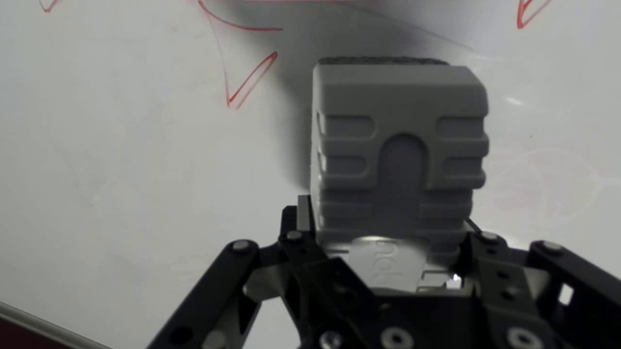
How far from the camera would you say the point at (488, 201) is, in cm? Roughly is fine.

Roughly 22 centimeters from the viewpoint.

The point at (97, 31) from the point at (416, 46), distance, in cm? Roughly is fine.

22 centimeters or so.

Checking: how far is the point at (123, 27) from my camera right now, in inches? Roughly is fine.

Roughly 9 inches from the viewpoint.

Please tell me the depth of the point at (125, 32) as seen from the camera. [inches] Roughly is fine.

Approximately 9 inches.

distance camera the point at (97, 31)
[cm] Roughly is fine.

24 centimeters, roughly.

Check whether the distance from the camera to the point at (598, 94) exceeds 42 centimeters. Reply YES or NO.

NO

